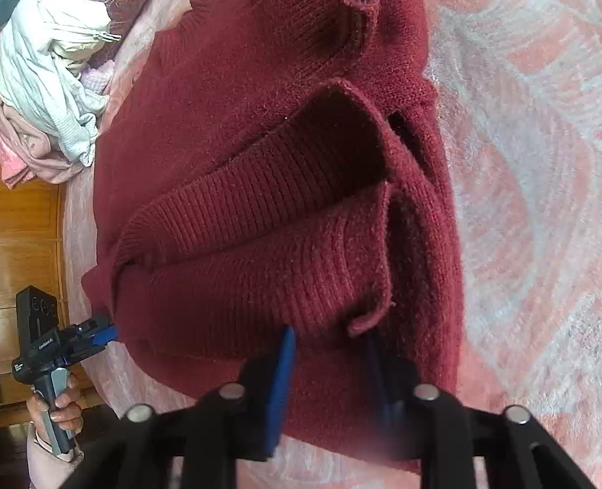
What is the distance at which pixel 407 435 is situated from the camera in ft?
0.21

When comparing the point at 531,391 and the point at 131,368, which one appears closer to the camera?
the point at 531,391

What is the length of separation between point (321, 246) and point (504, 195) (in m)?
0.08

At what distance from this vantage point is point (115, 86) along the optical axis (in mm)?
463

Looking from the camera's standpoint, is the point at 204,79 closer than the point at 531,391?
No

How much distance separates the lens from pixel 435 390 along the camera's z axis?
72mm

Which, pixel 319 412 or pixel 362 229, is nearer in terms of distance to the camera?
pixel 362 229

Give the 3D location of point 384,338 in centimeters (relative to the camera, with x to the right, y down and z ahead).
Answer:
(3.2, 3.6, 11.2)

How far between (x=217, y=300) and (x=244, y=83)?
0.14 meters

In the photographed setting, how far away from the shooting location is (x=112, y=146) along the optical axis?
1.159ft

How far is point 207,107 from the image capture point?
0.674ft

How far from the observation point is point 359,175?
12.2cm

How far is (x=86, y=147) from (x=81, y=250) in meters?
0.22

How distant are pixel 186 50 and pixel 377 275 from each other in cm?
29.9

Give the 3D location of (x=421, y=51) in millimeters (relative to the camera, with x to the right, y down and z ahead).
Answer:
(54, -92, 117)

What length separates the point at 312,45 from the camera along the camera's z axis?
139 millimetres

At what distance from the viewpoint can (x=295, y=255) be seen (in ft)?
0.39
